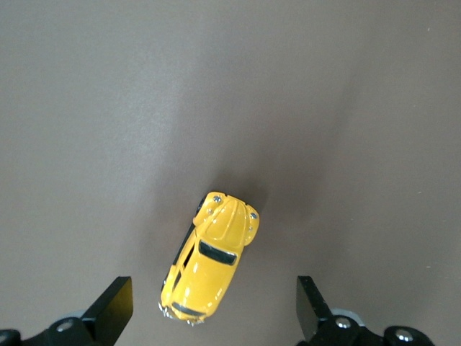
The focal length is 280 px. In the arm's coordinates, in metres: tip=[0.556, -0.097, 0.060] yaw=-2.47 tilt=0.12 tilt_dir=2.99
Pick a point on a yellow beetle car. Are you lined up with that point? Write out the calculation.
Yellow beetle car: pixel (225, 225)
Going straight down, the gripper lands at: (214, 254)
Offset right in the image ≈ 0.009 m
Offset up in the image ≈ 0.019 m
Image right, in the arm's axes = (cos(yaw), sin(yaw)) = (cos(-2.47), sin(-2.47)) = (-0.783, -0.622)
Image up, in the arm's axes = (-sin(yaw), cos(yaw)) = (0.622, -0.783)
Move = offset right × image right + offset up × image up = 0.009 × (-0.783, -0.622) + 0.019 × (0.622, -0.783) = (0.005, -0.020) m
Target = tip + move = (0.556, -0.097) + (0.005, -0.020) = (0.561, -0.117) m
Distance to move = √(0.005² + (-0.020)²) = 0.021 m
Lined up (within 0.02 m)? 0.021 ≥ 0.02, so no
